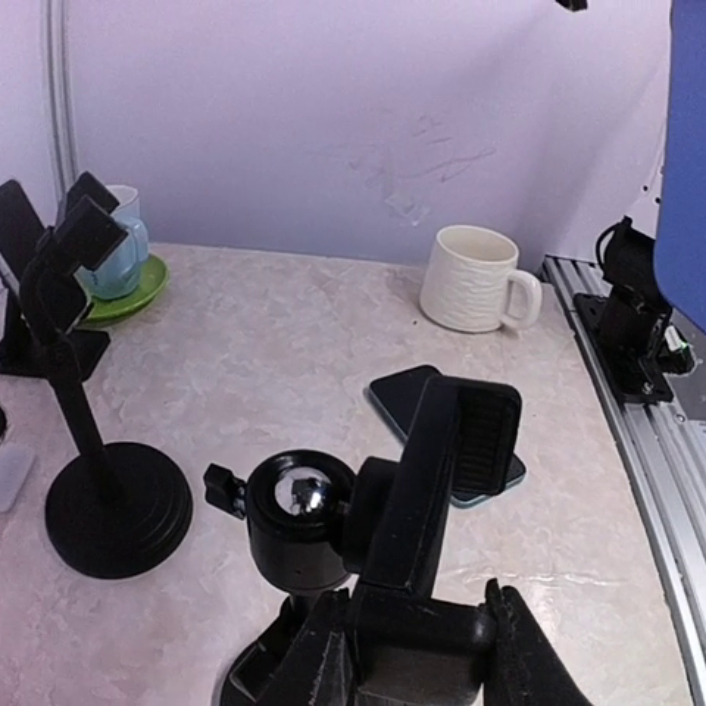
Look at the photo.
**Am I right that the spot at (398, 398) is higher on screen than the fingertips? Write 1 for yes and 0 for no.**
1

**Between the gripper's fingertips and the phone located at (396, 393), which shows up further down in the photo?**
the gripper's fingertips

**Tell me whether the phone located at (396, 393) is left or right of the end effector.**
left

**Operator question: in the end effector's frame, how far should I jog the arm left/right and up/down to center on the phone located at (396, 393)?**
0.013 m to the left, 0.143 m down

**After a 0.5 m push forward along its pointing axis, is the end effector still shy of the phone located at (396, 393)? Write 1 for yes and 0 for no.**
0

